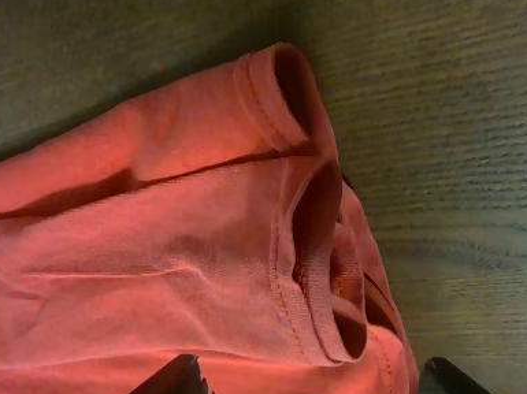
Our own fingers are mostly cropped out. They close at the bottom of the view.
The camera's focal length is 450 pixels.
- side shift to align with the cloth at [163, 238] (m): 0.054 to the left
